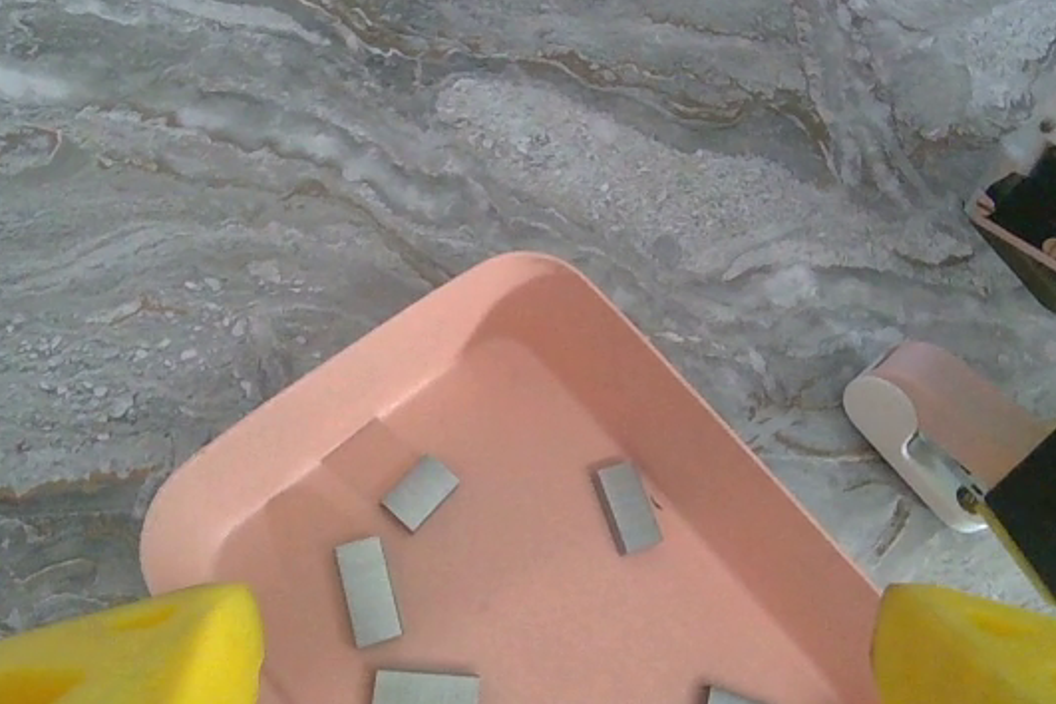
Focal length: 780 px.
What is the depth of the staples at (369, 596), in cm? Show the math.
True size ≈ 2.7 cm
Endpoints: (355, 542), (381, 643)
Size in pixels = √((381 - 355)² + (643 - 542)²) = 104 px
Distance from the camera = focal length · true size / size in pixels = 780 · 2.7 / 104 = 20.2 cm
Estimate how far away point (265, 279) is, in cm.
24.2
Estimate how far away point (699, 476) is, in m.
0.23
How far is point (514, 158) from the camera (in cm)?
28.6
